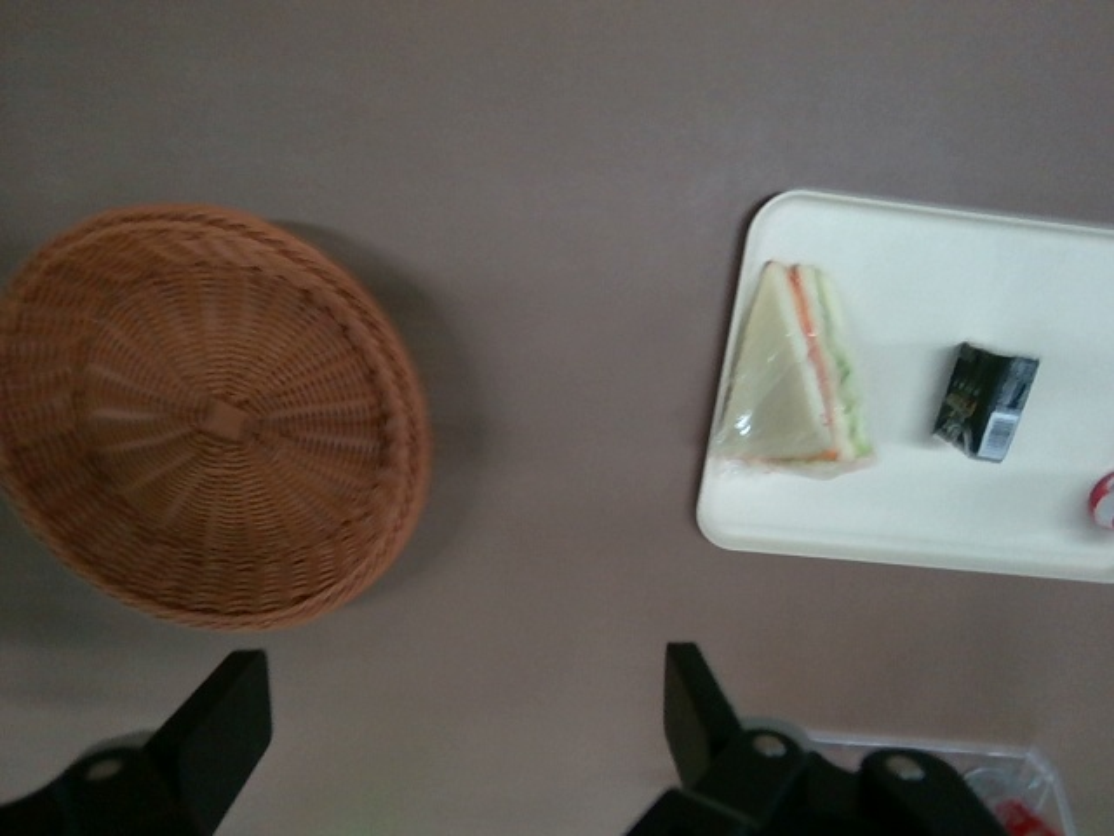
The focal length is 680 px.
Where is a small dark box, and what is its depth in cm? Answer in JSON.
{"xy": [987, 387], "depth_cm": 46.2}
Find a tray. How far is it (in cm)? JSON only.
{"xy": [930, 279], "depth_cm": 47.8}
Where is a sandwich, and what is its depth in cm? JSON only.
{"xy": [794, 404], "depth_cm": 43.2}
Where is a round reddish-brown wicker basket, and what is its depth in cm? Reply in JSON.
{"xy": [214, 425], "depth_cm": 48.2}
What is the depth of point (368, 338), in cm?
42.2
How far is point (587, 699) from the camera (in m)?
0.58
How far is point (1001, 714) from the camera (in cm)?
59.0
